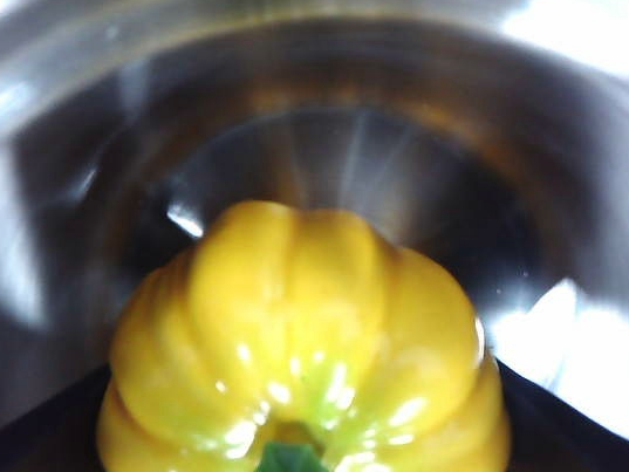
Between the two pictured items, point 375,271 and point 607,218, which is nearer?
point 375,271

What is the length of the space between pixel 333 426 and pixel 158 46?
0.317ft

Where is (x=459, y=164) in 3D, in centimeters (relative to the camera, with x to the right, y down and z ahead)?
(3.9, -1.9, 14.5)

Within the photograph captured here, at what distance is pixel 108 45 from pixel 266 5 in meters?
0.040

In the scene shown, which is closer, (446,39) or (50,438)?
(50,438)

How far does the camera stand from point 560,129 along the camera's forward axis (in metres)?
0.133

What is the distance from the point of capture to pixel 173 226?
156mm

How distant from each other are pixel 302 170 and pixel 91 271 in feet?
0.228

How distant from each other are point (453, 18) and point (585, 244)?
0.231 feet

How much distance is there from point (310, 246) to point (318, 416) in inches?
1.18

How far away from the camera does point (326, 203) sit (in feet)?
0.505

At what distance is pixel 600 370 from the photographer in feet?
0.486

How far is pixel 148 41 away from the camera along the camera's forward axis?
0.419ft

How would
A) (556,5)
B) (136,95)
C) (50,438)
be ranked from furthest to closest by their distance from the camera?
1. (136,95)
2. (556,5)
3. (50,438)

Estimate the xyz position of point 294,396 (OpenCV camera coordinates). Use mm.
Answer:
(-3, 28, 91)

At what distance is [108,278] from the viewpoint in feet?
0.515

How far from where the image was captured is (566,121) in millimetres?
131

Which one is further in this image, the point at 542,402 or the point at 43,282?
the point at 43,282

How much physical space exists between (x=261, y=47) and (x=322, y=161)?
36mm

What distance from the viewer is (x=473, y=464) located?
9.2cm

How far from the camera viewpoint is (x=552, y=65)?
0.405 ft

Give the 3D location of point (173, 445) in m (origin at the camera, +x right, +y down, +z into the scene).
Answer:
(-0.024, 0.037, 0.091)

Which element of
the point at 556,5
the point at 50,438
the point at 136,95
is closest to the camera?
the point at 50,438
